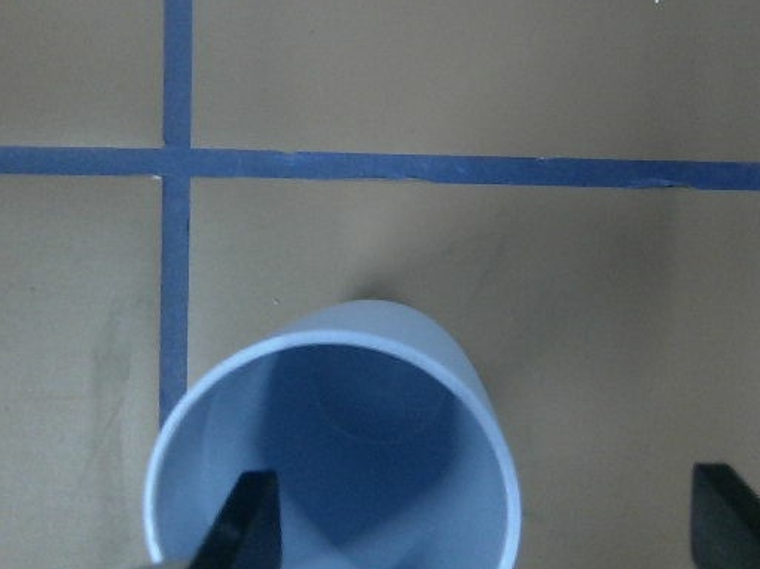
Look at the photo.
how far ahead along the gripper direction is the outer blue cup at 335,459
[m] 0.066 m.
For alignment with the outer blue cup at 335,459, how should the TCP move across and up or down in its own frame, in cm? 4.4 cm to the left / 2.2 cm down.
